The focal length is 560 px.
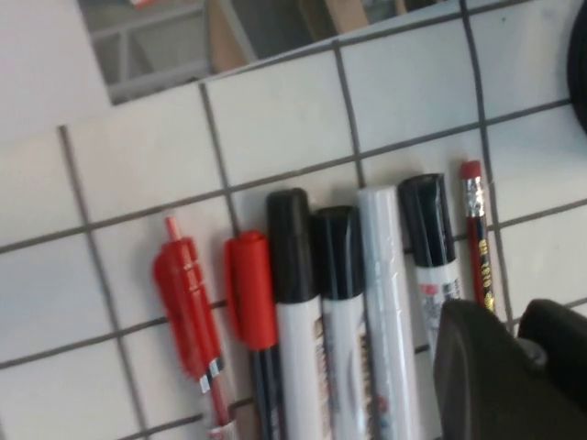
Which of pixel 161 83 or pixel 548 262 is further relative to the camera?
pixel 548 262

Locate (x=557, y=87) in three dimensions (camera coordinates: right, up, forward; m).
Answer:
(0.106, 0.057, 0.229)

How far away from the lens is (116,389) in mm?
228

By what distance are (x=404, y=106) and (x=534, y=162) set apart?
0.198 feet

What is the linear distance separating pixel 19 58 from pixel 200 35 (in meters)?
0.07

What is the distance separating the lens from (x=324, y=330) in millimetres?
222

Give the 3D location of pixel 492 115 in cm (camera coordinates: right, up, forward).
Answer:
(8.0, 4.5, 22.8)

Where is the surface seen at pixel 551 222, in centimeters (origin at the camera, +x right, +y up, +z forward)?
(10.9, 0.2, 23.8)

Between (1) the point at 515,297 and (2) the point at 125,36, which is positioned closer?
(2) the point at 125,36

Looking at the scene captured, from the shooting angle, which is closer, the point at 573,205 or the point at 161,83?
the point at 161,83

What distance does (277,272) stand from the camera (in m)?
0.22

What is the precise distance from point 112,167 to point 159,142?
20 mm

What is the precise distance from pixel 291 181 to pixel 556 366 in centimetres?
14.1

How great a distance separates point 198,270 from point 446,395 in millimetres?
124

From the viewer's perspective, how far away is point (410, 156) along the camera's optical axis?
0.742ft

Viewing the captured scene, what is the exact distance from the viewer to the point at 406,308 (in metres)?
0.23

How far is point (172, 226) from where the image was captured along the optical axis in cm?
21.3

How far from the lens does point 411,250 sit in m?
0.23

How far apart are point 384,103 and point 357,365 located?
0.345 ft

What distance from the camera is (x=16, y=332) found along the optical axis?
220 millimetres

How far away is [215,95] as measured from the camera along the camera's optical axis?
217 mm
